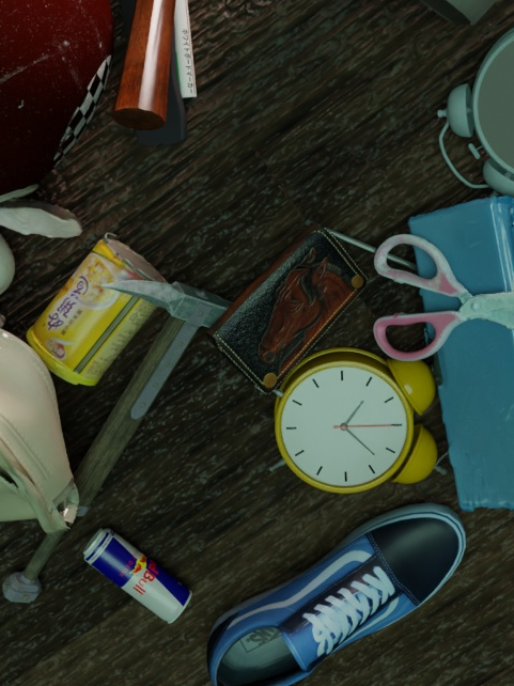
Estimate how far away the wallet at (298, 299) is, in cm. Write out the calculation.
Opposite edges: (341, 243), (236, 366)
True size ≈ 12.5 cm
Size in the image = √((341 - 236)² + (366 - 243)²) = 162 px
Focal length ≈ 980 px
Depth = focal length · true size / size in the image = 980 · 12.5 / 162 = 75.6 cm
